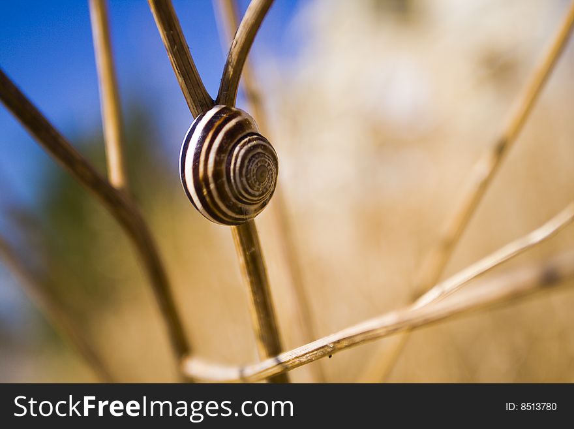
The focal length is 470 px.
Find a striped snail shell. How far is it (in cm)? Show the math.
Pixel: (227, 166)
Opposite edges: (216, 106), (238, 223)
Size in the image = √((238 − 216)² + (223 − 106)²) = 119 px
Actual size ≈ 2.0 cm
Depth = focal length × actual size / size in the image = 470 × 2.0 / 119 = 7.9 cm
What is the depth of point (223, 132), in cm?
7.7
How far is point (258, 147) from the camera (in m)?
0.081
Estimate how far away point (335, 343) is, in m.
0.072
